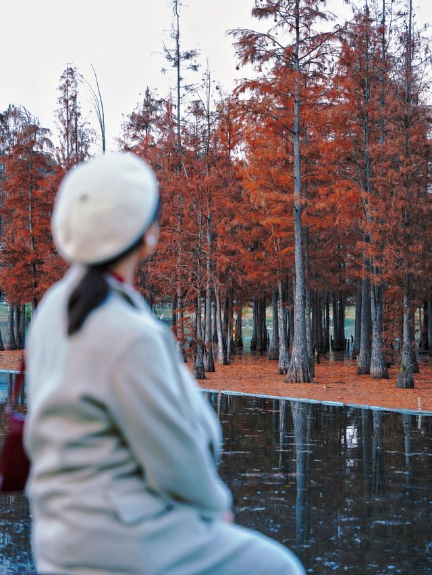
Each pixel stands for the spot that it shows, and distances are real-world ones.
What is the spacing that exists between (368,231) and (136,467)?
23272 mm

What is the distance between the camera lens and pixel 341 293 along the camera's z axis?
43.1m

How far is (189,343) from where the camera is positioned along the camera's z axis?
25344 millimetres

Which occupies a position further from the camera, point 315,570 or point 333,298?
point 333,298

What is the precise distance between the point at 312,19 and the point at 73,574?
24613mm

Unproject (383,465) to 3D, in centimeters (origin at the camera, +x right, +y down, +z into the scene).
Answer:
(213, 226, 950)

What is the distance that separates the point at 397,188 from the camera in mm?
22156

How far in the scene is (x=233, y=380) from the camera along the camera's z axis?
24.3 metres

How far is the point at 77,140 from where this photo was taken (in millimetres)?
41062

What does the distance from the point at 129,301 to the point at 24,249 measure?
36.3 m

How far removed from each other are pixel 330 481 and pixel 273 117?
1797 centimetres

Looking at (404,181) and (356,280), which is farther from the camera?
(356,280)

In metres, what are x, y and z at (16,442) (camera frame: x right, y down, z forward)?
(-0.58, 0.45, 2.16)

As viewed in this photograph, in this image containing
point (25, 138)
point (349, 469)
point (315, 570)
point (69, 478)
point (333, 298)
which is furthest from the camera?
point (333, 298)

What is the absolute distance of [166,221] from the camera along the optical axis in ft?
106

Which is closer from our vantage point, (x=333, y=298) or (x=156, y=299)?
(x=156, y=299)

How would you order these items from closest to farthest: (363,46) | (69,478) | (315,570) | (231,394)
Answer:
1. (69,478)
2. (315,570)
3. (231,394)
4. (363,46)

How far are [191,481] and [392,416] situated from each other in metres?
14.0

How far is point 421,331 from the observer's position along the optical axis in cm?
5344

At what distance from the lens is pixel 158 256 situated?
3014 cm

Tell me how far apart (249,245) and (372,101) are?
9016 mm

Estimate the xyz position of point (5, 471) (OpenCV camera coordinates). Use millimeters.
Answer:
(-605, 530, 2152)

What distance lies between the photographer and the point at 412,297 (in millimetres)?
23391
